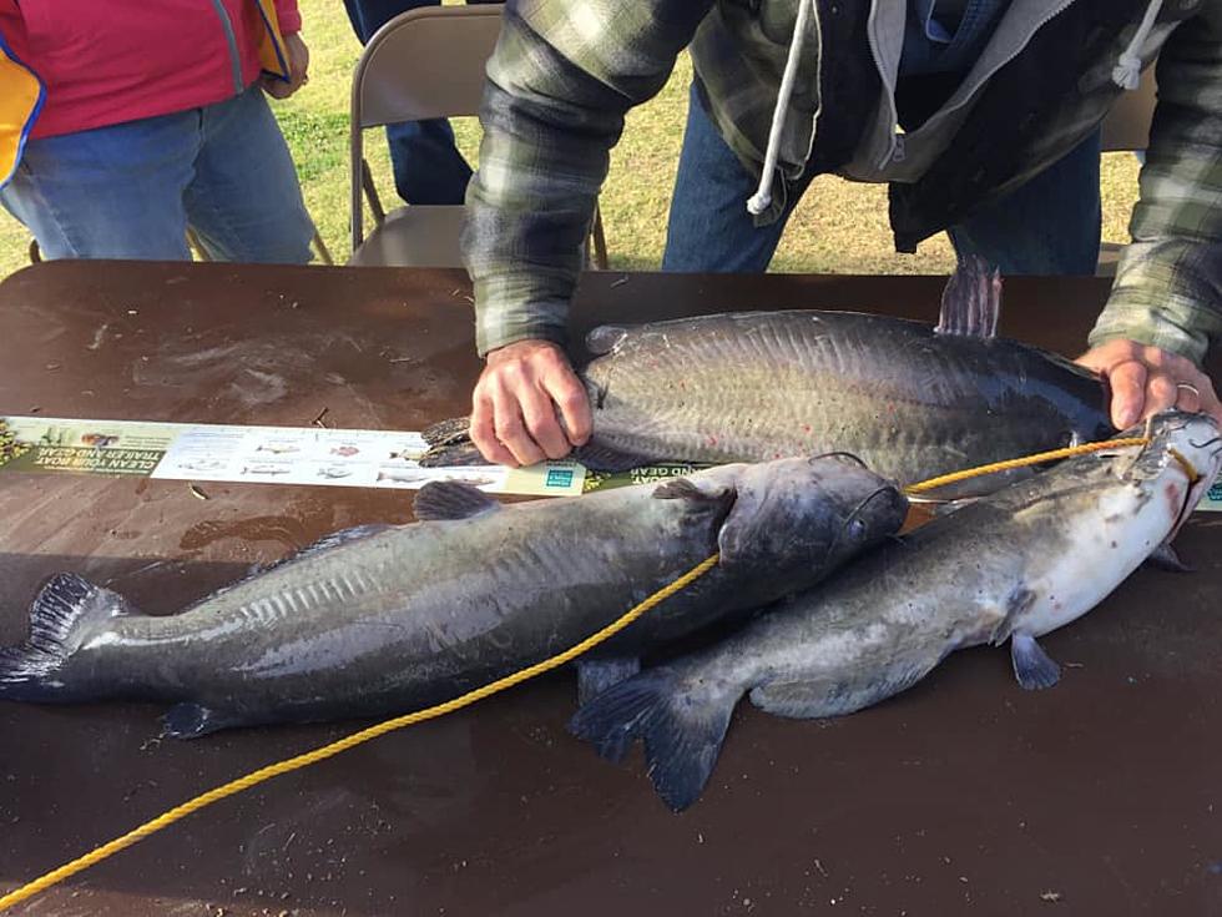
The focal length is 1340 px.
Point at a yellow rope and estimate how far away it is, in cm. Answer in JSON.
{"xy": [1021, 462], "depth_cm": 105.5}
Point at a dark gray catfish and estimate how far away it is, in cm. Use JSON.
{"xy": [831, 389], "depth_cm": 112.3}
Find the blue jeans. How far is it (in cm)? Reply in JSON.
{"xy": [991, 232], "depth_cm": 143.1}
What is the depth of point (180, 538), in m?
1.085
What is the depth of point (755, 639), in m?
0.980
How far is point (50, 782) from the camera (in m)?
0.931
